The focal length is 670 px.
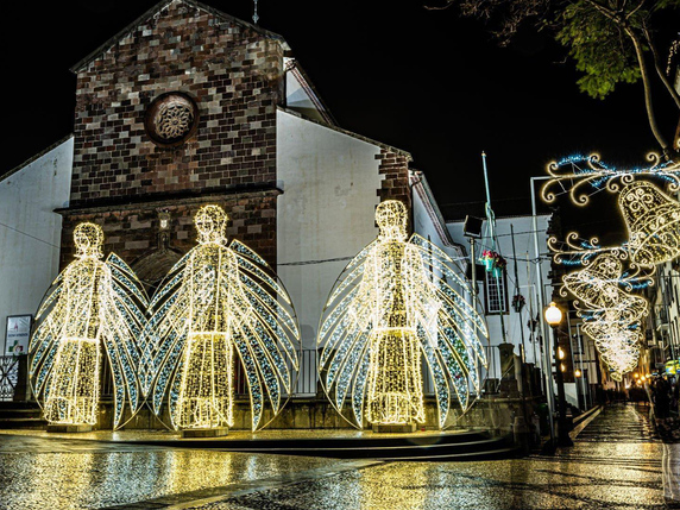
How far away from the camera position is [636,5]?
866 centimetres

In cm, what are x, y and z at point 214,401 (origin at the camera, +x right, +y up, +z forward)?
(-229, -268, 1254)

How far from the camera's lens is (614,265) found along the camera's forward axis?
15455mm

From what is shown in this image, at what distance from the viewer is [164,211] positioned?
19.9 meters

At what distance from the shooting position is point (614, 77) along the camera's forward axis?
978cm

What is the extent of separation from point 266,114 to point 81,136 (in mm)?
6148

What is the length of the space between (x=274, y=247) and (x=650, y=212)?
10.7 m

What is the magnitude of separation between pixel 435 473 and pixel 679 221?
5.77 metres

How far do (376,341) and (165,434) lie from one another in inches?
197

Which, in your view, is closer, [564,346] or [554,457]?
[554,457]

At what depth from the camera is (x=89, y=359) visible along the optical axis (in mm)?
13937

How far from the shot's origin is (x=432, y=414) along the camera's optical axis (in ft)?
46.4

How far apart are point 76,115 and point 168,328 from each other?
1139cm

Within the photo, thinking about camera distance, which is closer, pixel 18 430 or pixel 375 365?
pixel 375 365

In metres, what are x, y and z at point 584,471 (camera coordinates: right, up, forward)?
(3.52, -3.12, 9.59)

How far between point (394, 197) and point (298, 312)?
405 centimetres

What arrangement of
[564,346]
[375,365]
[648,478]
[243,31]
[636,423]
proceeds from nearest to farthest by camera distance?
1. [648,478]
2. [375,365]
3. [243,31]
4. [636,423]
5. [564,346]

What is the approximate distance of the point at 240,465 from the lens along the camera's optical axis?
8653 mm

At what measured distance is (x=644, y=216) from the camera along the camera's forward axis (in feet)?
36.0

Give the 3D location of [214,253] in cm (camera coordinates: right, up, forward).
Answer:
(-235, 3, 1276)

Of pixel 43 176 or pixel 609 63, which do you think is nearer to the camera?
pixel 609 63

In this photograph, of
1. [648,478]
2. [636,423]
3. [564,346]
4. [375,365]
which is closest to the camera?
[648,478]

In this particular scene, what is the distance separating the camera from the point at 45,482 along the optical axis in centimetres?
653
